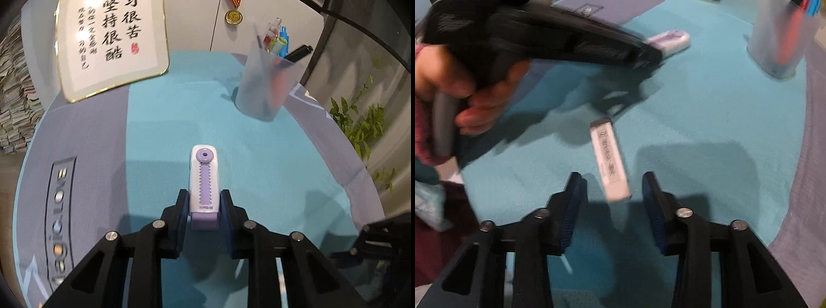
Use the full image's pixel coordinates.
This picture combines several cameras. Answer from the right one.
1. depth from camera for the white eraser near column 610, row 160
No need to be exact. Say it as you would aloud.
thirteen centimetres
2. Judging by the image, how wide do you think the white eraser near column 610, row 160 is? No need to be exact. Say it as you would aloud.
two centimetres
